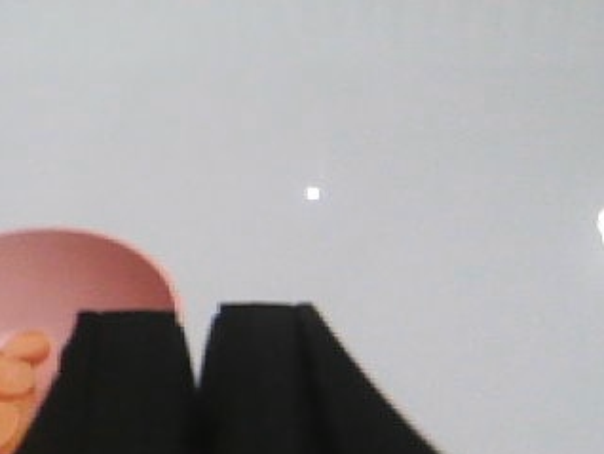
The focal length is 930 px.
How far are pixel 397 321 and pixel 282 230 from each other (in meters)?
0.088

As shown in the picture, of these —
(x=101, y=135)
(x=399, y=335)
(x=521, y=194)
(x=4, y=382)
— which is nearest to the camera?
(x=4, y=382)

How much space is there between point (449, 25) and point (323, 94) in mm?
138

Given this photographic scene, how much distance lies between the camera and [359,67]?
66.2 centimetres

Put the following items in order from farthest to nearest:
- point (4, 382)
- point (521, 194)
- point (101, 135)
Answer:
1. point (101, 135)
2. point (521, 194)
3. point (4, 382)

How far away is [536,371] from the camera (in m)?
0.439

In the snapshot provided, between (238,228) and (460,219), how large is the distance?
120 millimetres

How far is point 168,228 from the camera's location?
0.514m

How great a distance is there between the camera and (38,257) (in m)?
0.425

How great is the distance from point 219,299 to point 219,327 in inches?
14.13

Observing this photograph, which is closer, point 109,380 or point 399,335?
point 109,380

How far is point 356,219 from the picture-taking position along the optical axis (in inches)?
20.61

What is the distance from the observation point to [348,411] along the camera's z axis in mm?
96

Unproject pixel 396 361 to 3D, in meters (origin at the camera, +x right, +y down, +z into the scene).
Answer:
(0.041, 0.060, 0.441)

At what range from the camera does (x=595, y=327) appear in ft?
1.516

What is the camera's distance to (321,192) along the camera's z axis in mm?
542

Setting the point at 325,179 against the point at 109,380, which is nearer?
the point at 109,380

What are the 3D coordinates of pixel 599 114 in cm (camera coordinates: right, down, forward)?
(18.3, -7.1, 61.1)

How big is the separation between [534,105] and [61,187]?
0.304m

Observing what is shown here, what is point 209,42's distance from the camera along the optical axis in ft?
2.279

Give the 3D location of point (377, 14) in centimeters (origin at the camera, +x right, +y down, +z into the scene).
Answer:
(5.9, -16.5, 73.0)

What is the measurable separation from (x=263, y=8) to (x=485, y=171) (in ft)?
0.879

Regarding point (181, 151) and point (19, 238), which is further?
point (181, 151)
